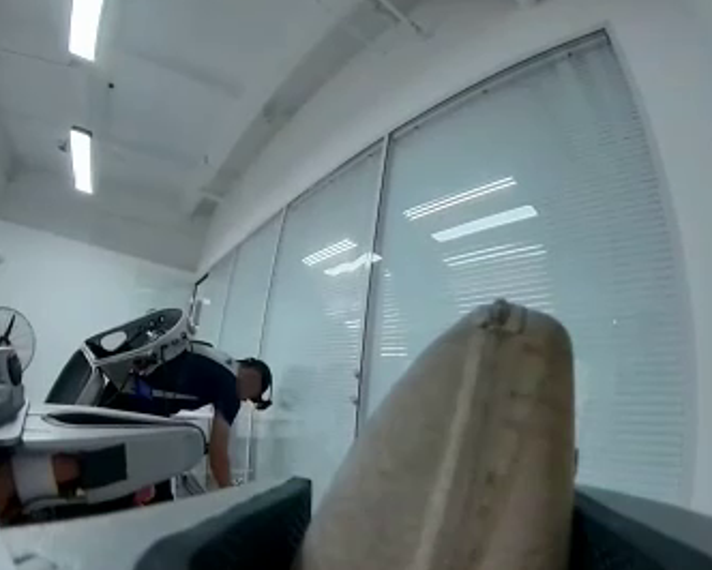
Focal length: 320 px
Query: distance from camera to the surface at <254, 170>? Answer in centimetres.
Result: 356.4 centimetres
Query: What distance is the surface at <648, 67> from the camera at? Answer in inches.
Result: 24.8 inches
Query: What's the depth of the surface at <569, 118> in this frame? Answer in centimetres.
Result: 83.5 centimetres
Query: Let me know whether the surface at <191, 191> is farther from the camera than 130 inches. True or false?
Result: true
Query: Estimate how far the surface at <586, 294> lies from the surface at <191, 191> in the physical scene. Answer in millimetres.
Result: 4745 millimetres
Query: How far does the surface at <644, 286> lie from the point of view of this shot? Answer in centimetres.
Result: 55.4 centimetres
